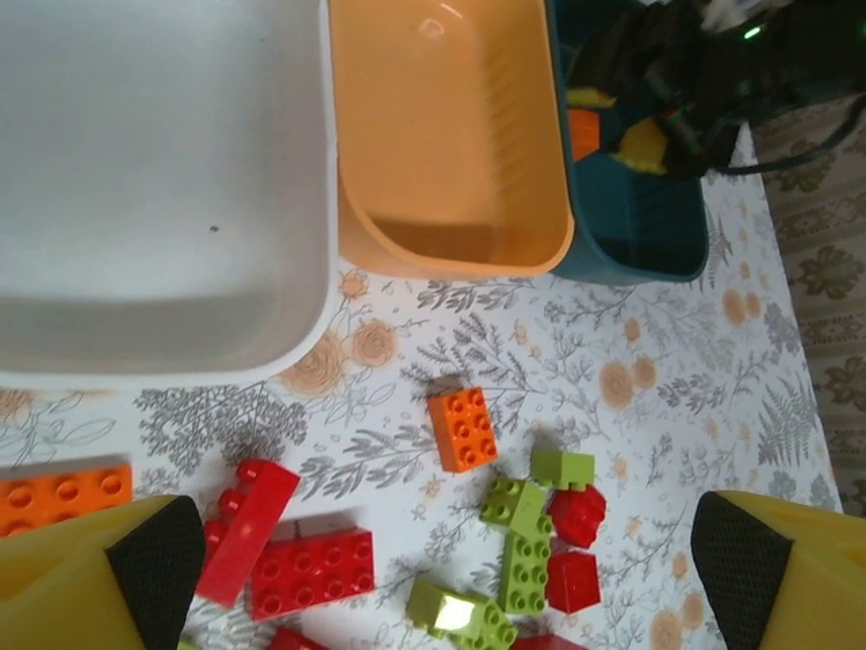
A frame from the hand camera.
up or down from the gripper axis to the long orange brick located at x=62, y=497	Down
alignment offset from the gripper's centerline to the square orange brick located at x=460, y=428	1.1 cm right, then 12.4 cm down
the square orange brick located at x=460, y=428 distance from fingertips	22.9 cm
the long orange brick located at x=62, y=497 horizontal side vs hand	Left
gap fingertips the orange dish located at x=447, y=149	32.9 cm
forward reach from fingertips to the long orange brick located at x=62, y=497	9.9 cm
